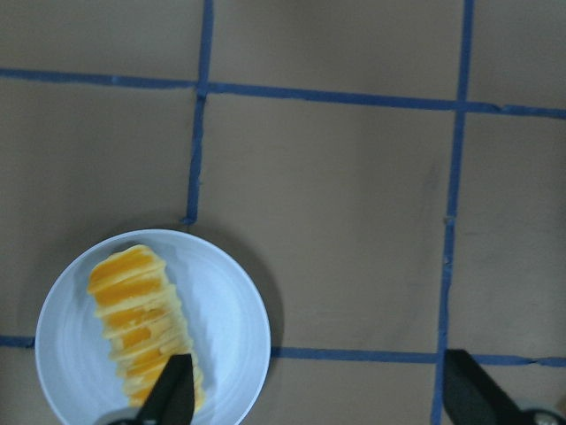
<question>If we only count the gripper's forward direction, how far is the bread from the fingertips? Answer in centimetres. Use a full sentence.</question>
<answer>Counting only the direction the gripper points, the bread is ahead of the jaw tips by 17.0 cm.</answer>
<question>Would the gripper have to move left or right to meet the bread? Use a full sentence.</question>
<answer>Compared with the jaws, the bread is off to the left.</answer>
